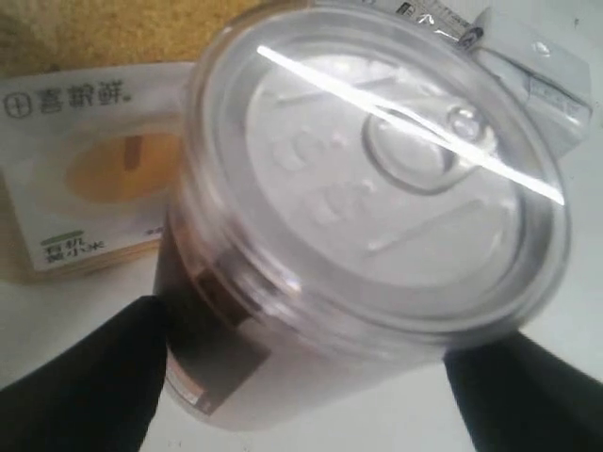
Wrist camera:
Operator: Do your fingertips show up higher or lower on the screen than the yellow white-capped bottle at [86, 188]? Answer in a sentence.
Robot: In the picture, the fingertips appear lower than the yellow white-capped bottle at [86, 188].
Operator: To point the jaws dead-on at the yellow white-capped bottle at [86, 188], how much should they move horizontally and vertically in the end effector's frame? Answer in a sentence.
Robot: Go 2.5 inches left and 1.2 inches up.
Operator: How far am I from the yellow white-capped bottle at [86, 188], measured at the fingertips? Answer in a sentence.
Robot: I'd put it at 2.9 inches.
